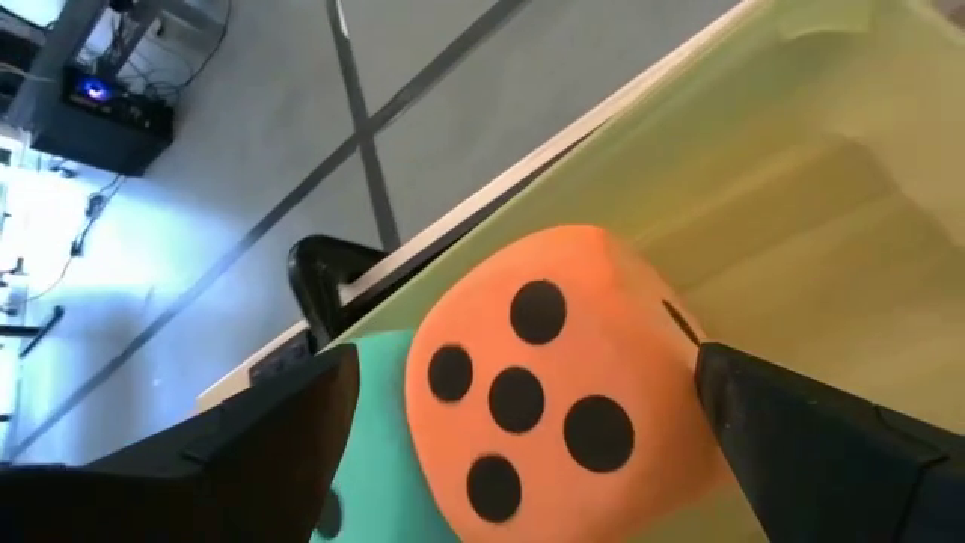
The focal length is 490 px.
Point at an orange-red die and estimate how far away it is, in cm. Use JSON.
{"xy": [564, 439], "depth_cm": 11.4}
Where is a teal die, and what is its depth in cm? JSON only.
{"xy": [380, 504], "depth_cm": 14.3}
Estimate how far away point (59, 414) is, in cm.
288.0
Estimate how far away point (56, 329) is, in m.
3.198
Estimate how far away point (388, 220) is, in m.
1.528
